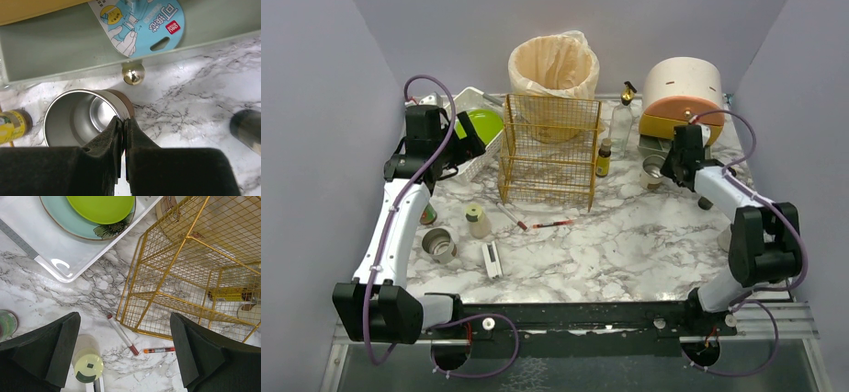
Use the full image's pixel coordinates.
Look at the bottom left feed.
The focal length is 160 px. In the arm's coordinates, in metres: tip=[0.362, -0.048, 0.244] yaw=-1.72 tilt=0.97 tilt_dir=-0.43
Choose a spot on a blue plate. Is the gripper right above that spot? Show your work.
Blue plate: at (61, 216)
Going straight down, the gripper lands at: (90, 308)
Offset right in the picture: about -0.063 m
Offset up in the picture: about 0.186 m
Picture right, in the arm's axes = (cos(yaw), sin(yaw)) = (cos(-1.72), sin(-1.72)) = (-0.149, -0.989)
Picture up, in the arm's axes = (-sin(yaw), cos(yaw)) = (0.989, -0.149)
Move = offset right * picture right + offset up * picture up = -0.063 * (-0.149, -0.989) + 0.186 * (0.989, -0.149) = (0.193, 0.035) m
Target = tip + move = (0.362, -0.048) + (0.193, 0.035) = (0.555, -0.013) m
Distance to move = sqrt(0.193^2 + 0.035^2) = 0.196 m
Lined up (within 0.02 m)? 0.196 >= 0.02, so no
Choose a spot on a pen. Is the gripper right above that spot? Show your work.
Pen: at (121, 334)
Going straight down, the gripper lands at: (90, 308)
Offset right in the picture: about 0.071 m
Offset up in the picture: about -0.063 m
Picture right, in the arm's axes = (cos(yaw), sin(yaw)) = (cos(-1.72), sin(-1.72)) = (-0.149, -0.989)
Picture up, in the arm's axes = (-sin(yaw), cos(yaw)) = (0.989, -0.149)
Move = offset right * picture right + offset up * picture up = 0.071 * (-0.149, -0.989) + (-0.063) * (0.989, -0.149) = (-0.073, -0.061) m
Target = tip + move = (0.362, -0.048) + (-0.073, -0.061) = (0.289, -0.109) m
Distance to move = sqrt((-0.073)^2 + (-0.061)^2) = 0.095 m
Lined up (within 0.02 m)? 0.095 >= 0.02, so no
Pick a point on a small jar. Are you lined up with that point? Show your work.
Small jar: at (88, 365)
Going straight down, the gripper lands at: (90, 308)
Offset right in the picture: about -0.018 m
Offset up in the picture: about -0.088 m
Picture right, in the arm's axes = (cos(yaw), sin(yaw)) = (cos(-1.72), sin(-1.72)) = (-0.149, -0.989)
Picture up, in the arm's axes = (-sin(yaw), cos(yaw)) = (0.989, -0.149)
Move = offset right * picture right + offset up * picture up = -0.018 * (-0.149, -0.989) + (-0.088) * (0.989, -0.149) = (-0.084, 0.031) m
Target = tip + move = (0.362, -0.048) + (-0.084, 0.031) = (0.278, -0.017) m
Distance to move = sqrt((-0.084)^2 + 0.031^2) = 0.090 m
Lined up (within 0.02 m)? 0.090 >= 0.02, so no
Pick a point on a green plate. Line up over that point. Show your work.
Green plate: at (102, 206)
Going straight down, the gripper lands at: (90, 308)
Offset right in the picture: about 0.018 m
Offset up in the picture: about 0.223 m
Picture right, in the arm's axes = (cos(yaw), sin(yaw)) = (cos(-1.72), sin(-1.72)) = (-0.149, -0.989)
Picture up, in the arm's axes = (-sin(yaw), cos(yaw)) = (0.989, -0.149)
Move = offset right * picture right + offset up * picture up = 0.018 * (-0.149, -0.989) + 0.223 * (0.989, -0.149) = (0.218, -0.051) m
Target = tip + move = (0.362, -0.048) + (0.218, -0.051) = (0.580, -0.099) m
Distance to move = sqrt(0.218^2 + (-0.051)^2) = 0.224 m
Already lined up (within 0.02 m)? 0.224 >= 0.02, so no
